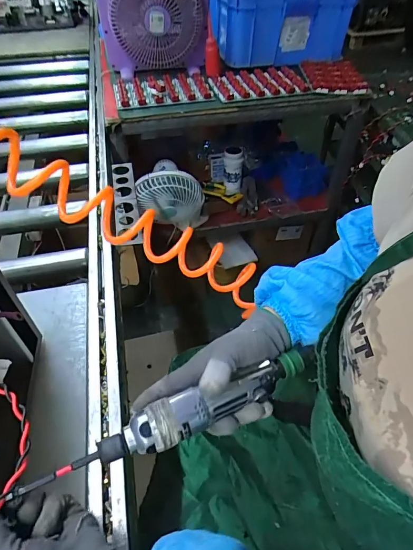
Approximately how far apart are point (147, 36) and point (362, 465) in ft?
3.787

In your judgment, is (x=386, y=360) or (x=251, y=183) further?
(x=251, y=183)

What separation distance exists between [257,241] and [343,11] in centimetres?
74.7

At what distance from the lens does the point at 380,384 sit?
0.257 m

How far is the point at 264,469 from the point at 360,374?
0.937 ft

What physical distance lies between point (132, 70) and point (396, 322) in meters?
1.133

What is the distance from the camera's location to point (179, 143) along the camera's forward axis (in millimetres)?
1391

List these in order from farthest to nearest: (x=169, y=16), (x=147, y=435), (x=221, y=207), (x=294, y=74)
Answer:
(x=221, y=207), (x=294, y=74), (x=169, y=16), (x=147, y=435)

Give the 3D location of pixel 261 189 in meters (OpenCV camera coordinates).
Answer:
(0.203, -0.320, 1.324)

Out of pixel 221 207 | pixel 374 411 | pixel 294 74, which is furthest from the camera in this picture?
pixel 221 207

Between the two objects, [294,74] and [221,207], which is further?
[221,207]

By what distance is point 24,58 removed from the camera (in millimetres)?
1224

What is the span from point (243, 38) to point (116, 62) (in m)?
0.389

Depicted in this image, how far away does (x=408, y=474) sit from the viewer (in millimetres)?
222

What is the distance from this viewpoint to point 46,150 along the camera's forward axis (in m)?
0.924

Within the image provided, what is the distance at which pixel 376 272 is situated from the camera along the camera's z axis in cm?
28.5

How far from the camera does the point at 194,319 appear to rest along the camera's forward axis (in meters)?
1.371

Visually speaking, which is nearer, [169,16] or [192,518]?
[192,518]

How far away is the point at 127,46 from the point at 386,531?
3.957 feet

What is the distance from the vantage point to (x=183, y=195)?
1.024m

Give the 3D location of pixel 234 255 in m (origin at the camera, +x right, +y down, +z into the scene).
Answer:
(0.107, -0.073, 1.346)

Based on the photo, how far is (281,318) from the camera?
38.9 cm

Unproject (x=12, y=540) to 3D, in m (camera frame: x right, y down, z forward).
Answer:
(-0.145, 0.199, 0.272)
